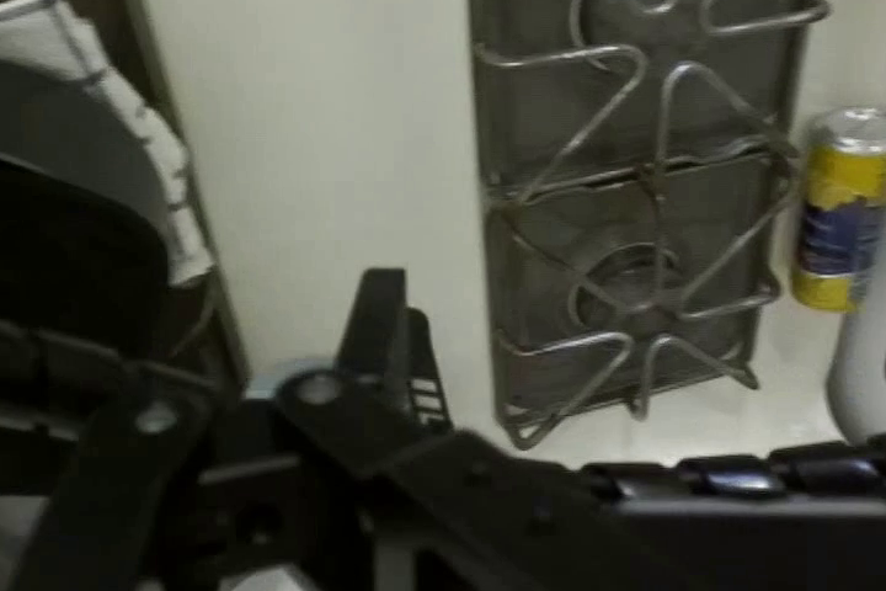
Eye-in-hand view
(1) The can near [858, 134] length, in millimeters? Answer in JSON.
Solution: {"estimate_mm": 149}
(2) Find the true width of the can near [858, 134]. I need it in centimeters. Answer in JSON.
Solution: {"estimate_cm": 5.1}
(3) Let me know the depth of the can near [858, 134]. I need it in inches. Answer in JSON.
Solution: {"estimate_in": 23.0}
